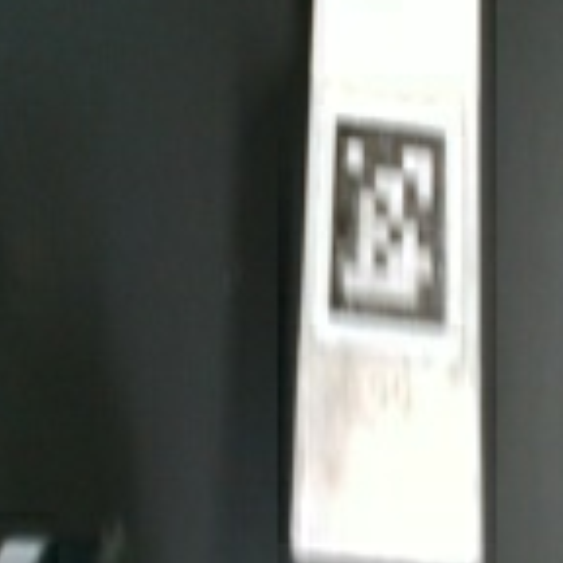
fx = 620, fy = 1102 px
Estimate the camera's range to the spot at pixel x=205, y=330. I need it in mm.
132
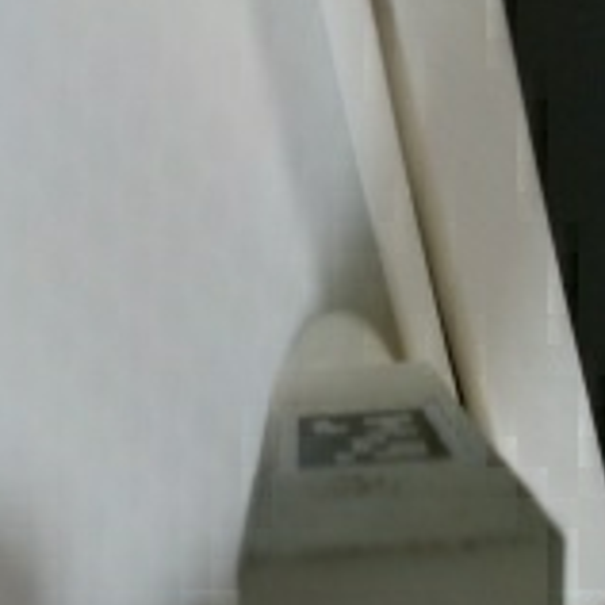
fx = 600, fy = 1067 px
Estimate the camera's range to the spot at pixel x=204, y=216. I need it in mm.
144
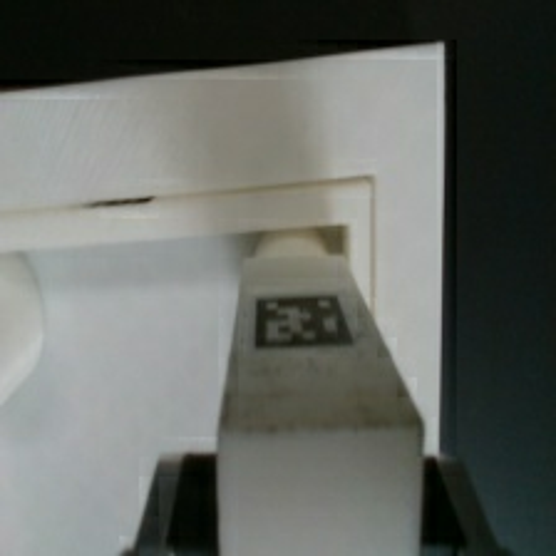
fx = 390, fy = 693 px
Estimate the camera's range to the spot at pixel x=194, y=147. I need it in mm.
119
